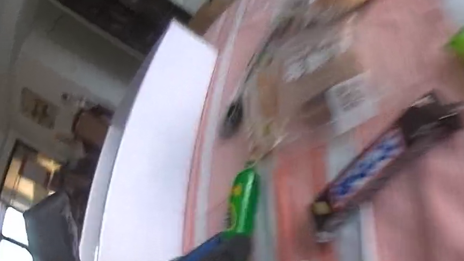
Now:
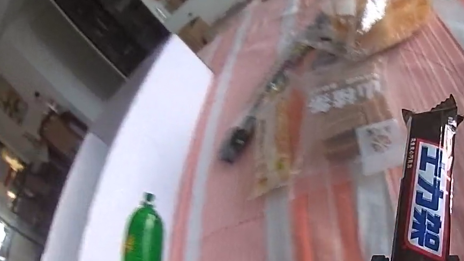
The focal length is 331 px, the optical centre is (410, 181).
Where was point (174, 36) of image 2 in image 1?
[173, 24]
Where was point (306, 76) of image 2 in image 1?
[286, 44]
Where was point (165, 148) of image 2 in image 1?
[175, 130]
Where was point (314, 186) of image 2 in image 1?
[293, 153]
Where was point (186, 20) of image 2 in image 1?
out of view
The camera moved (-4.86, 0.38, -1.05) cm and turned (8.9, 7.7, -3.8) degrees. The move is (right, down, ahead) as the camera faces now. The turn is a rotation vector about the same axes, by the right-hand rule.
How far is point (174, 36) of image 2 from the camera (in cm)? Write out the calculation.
Same point in image 1: (173, 24)
Lens distortion: too large to triangulate
Depth by eye ≈ 36.0 cm
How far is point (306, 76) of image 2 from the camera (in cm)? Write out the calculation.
Same point in image 1: (286, 44)
Lens distortion: too large to triangulate
Depth by eye ≈ 27.6 cm
